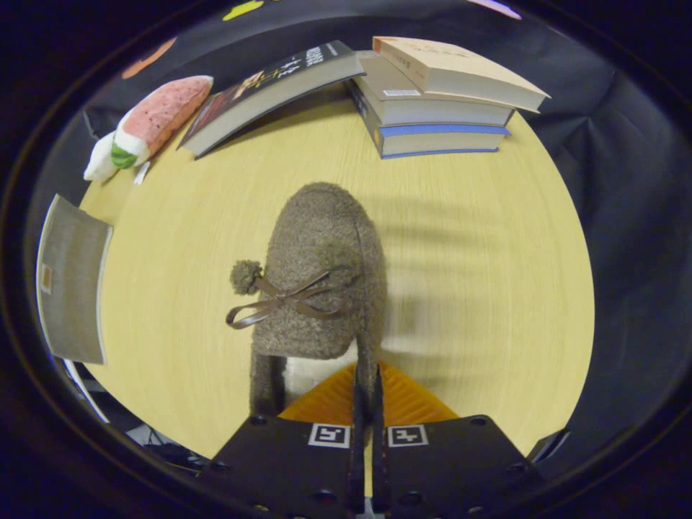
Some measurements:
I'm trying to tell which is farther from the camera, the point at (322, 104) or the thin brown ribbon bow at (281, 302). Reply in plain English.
The point at (322, 104) is farther.
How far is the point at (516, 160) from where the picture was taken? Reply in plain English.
I'd say 22.2 cm.
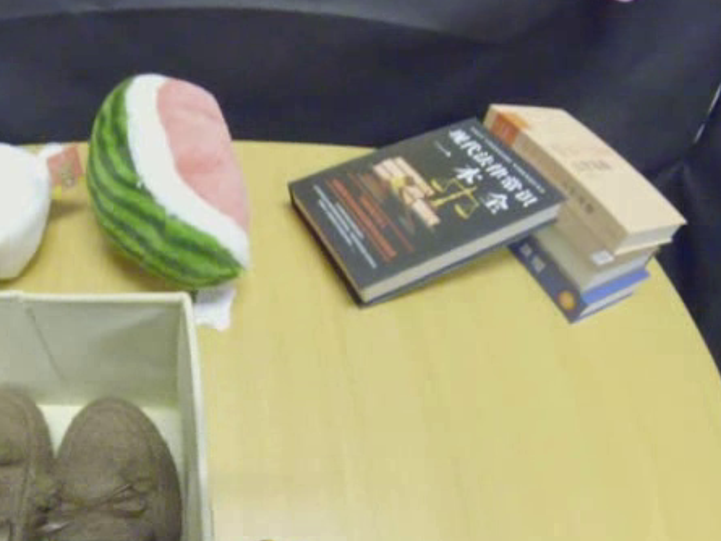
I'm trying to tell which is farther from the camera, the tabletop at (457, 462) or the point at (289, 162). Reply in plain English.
The point at (289, 162) is farther.
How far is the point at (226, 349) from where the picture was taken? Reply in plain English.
I'd say 43.5 cm.
